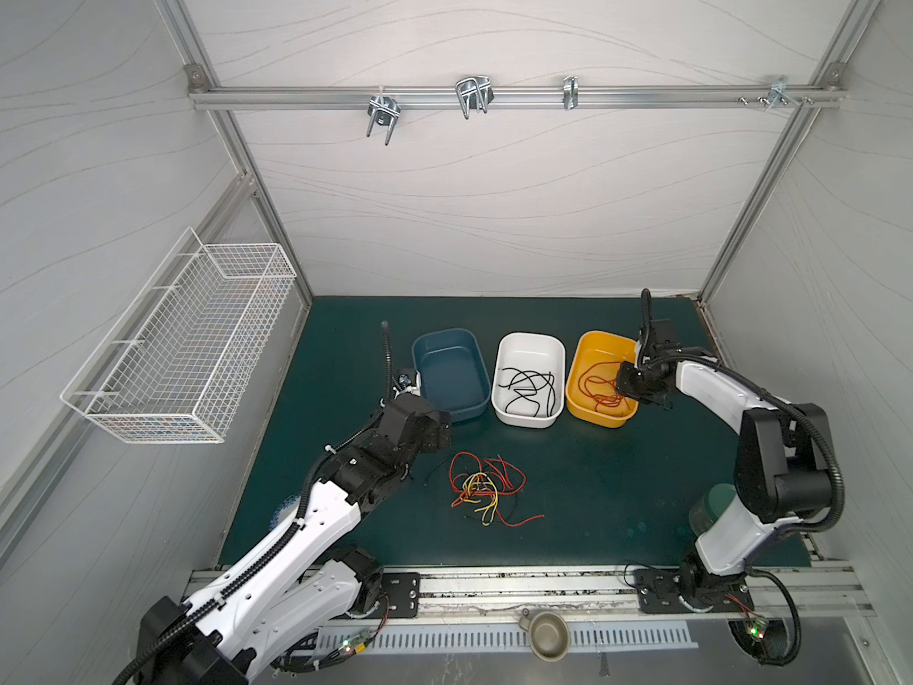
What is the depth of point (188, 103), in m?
0.779
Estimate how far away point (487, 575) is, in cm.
78.2
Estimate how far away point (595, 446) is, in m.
0.968
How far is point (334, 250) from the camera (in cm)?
113.8
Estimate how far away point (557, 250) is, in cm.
115.7
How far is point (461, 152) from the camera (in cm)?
93.0
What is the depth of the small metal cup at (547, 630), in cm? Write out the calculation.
Edge pixels: (529, 640), (565, 620)
True span ≈ 7.0 cm
Span in the image = √((565 - 529)² + (640 - 620)²) = 41 px
Focal length ≈ 420 px
Depth = focal length × true span / span in the image = 420 × 7.0 / 41 = 71.7 cm
